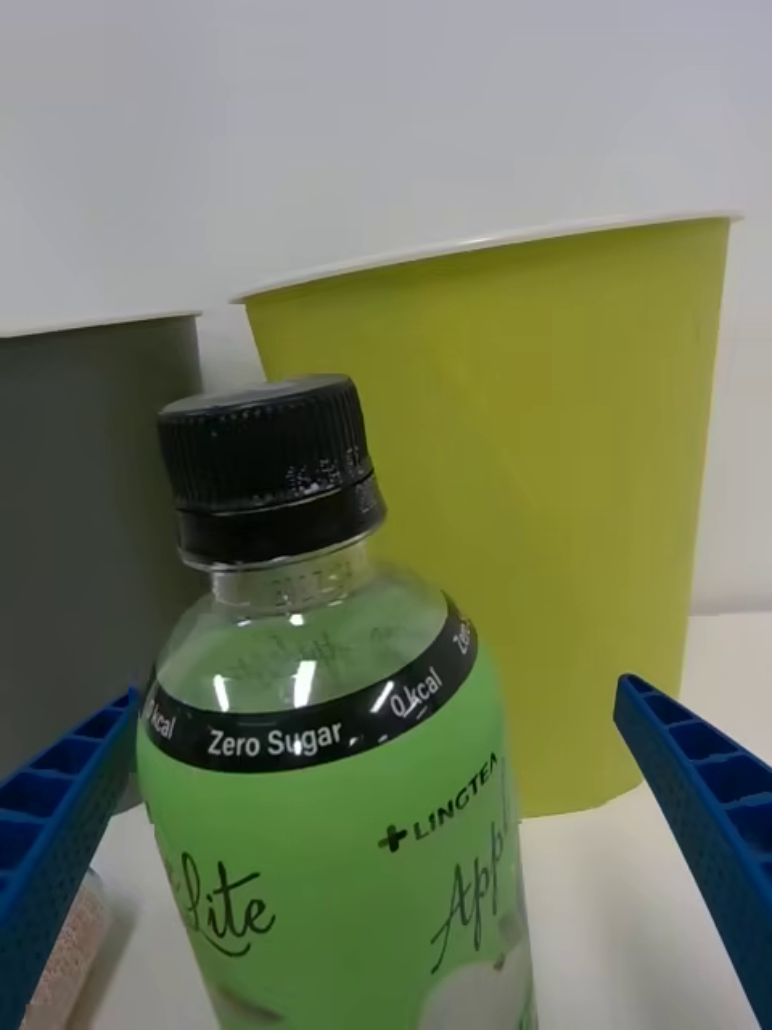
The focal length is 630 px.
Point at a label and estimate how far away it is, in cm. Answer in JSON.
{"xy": [398, 881], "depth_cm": 8.4}
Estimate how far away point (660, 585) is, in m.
0.247
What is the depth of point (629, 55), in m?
0.311
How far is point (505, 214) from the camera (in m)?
0.343
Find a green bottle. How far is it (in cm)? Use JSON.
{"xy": [325, 781], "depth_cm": 8.0}
